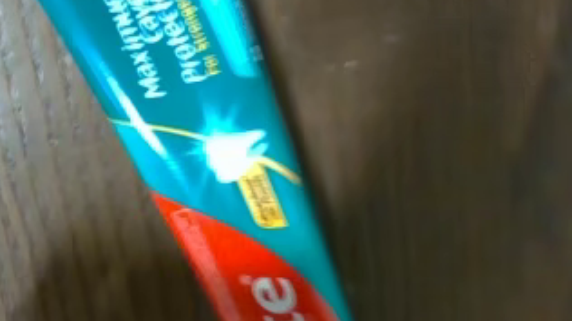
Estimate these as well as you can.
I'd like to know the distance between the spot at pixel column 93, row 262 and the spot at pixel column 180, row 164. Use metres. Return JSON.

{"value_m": 0.031}

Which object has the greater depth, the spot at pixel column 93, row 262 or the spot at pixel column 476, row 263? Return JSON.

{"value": "spot at pixel column 476, row 263"}

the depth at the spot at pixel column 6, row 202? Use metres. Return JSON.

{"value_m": 0.103}

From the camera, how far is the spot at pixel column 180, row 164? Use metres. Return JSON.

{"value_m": 0.095}

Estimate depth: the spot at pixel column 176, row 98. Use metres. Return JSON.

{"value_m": 0.094}

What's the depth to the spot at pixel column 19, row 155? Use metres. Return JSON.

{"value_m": 0.102}

